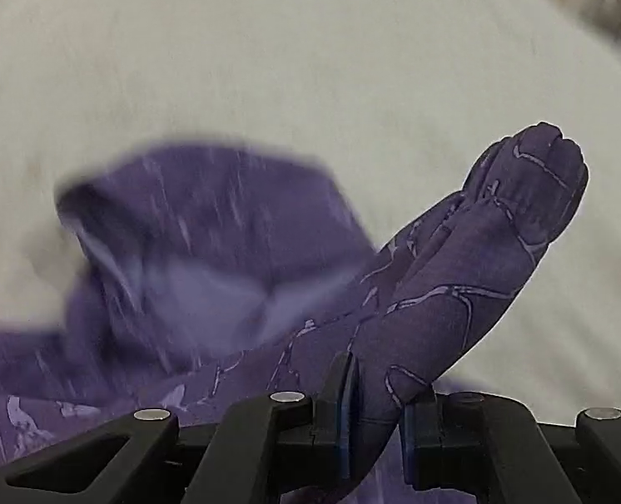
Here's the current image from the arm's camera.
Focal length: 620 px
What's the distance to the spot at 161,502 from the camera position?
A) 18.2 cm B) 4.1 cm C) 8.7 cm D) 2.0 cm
C) 8.7 cm
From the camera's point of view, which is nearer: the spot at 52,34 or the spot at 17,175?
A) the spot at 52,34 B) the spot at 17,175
B) the spot at 17,175
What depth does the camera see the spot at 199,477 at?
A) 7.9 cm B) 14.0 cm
A) 7.9 cm
